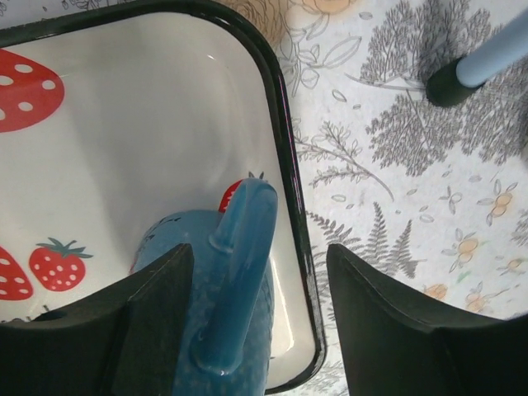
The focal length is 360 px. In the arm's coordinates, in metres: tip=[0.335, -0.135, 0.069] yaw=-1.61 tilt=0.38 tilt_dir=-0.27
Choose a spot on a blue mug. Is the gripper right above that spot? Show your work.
Blue mug: pixel (225, 344)
Going straight down, the gripper lands at: (262, 246)
Offset right in the image ≈ -0.016 m
Offset up in the image ≈ -0.012 m
Image right, in the arm's axes = (cos(yaw), sin(yaw)) = (cos(-1.61), sin(-1.61)) = (-0.039, -0.999)
Image up, in the arm's axes = (-sin(yaw), cos(yaw)) = (0.999, -0.039)
Move = offset right * image right + offset up * image up = -0.016 * (-0.039, -0.999) + (-0.012) * (0.999, -0.039) = (-0.011, 0.016) m
Target = tip + move = (0.335, -0.135) + (-0.011, 0.016) = (0.324, -0.119) m
Length of the move = sqrt((-0.011)^2 + 0.016^2) = 0.019 m
Lined up (within 0.02 m)? 0.019 < 0.02, so yes
